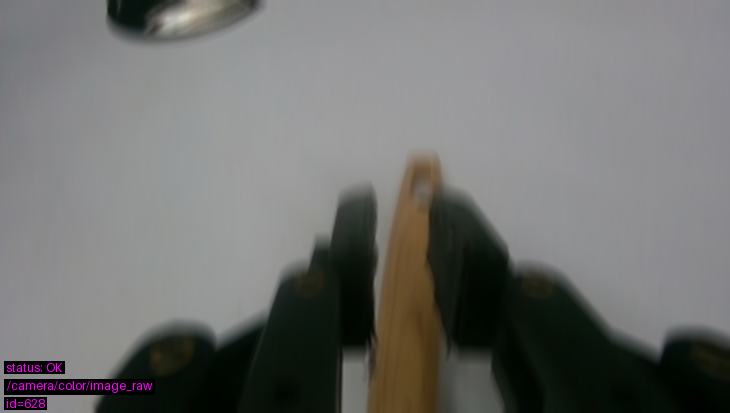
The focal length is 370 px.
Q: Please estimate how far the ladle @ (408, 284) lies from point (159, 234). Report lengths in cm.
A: approximately 12.8 cm
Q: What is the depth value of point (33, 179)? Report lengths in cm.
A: approximately 21.3 cm
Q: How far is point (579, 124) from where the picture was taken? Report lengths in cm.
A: approximately 20.0 cm
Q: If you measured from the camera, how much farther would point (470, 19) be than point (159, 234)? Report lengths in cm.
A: approximately 7.7 cm
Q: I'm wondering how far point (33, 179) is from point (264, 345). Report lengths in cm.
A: approximately 23.6 cm
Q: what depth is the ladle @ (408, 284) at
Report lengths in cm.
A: approximately 13.9 cm
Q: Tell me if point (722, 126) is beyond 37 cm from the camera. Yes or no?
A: no
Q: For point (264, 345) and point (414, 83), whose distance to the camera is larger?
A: point (414, 83)
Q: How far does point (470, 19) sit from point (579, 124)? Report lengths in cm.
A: approximately 11.4 cm
